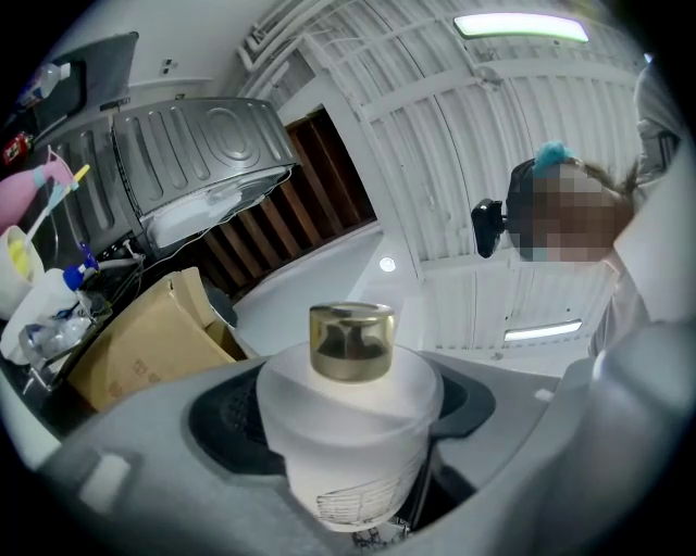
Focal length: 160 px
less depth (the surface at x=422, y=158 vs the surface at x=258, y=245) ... The surface at x=422, y=158
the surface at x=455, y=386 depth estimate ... 0.06 meters
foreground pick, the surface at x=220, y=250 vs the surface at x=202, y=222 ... The surface at x=202, y=222
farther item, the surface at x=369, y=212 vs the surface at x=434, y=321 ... The surface at x=434, y=321
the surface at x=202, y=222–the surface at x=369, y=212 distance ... 1.60 meters
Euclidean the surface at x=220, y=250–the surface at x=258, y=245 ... 0.54 meters
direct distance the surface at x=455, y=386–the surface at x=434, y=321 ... 2.82 meters
